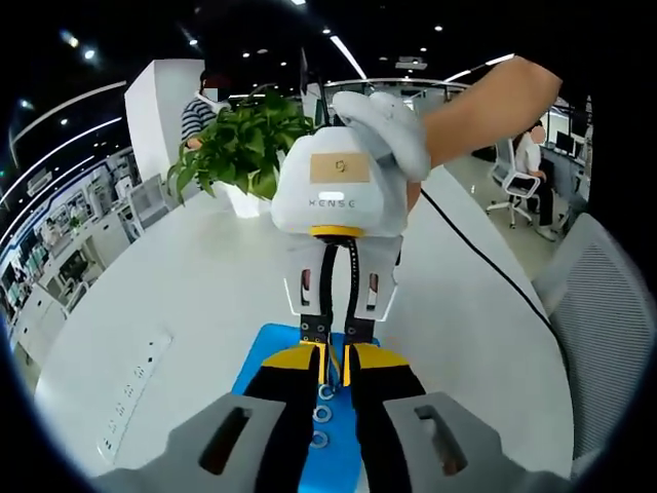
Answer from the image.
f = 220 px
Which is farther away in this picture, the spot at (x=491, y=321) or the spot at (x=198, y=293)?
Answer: the spot at (x=198, y=293)
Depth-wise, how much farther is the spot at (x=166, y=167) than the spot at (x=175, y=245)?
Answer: roughly 1595 mm
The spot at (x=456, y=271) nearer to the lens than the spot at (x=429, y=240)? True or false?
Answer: true
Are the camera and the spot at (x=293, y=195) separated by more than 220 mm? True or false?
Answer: false
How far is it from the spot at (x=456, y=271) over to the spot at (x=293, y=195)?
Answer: roughly 312 mm
